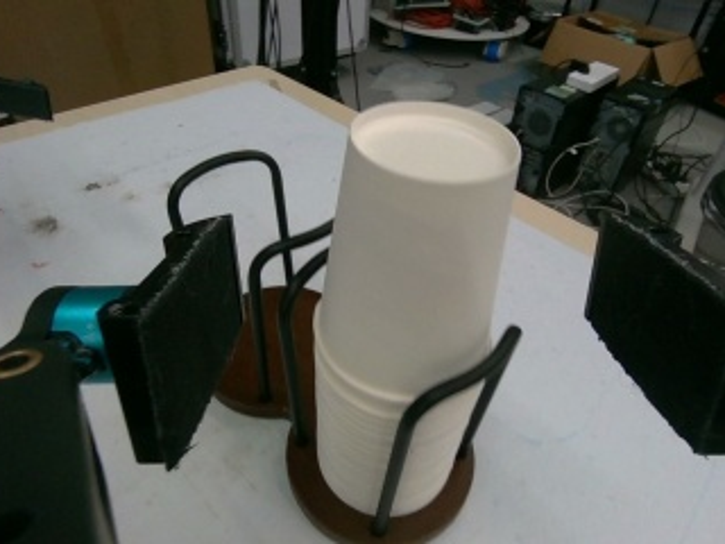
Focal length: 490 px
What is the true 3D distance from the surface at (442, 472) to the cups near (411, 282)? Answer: 13.5 cm
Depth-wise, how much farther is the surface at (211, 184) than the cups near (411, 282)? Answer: 33.8 cm
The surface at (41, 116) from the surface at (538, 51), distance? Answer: 313.5 cm
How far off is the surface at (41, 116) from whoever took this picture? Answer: 35.1 cm
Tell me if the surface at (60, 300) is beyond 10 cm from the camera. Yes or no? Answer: no
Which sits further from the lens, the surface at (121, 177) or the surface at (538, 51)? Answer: the surface at (538, 51)
